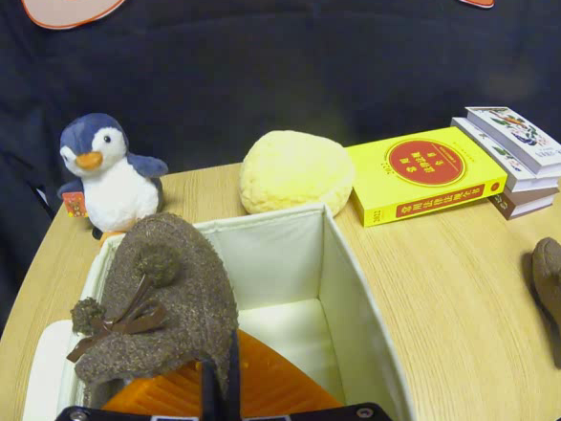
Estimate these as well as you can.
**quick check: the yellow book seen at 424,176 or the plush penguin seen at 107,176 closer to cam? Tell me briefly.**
the plush penguin

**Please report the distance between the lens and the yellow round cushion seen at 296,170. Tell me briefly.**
Depth: 0.391 m.

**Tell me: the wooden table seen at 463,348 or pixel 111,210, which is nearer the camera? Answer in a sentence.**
The wooden table seen at 463,348 is closer.

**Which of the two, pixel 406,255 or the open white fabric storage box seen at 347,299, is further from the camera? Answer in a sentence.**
It would be pixel 406,255.

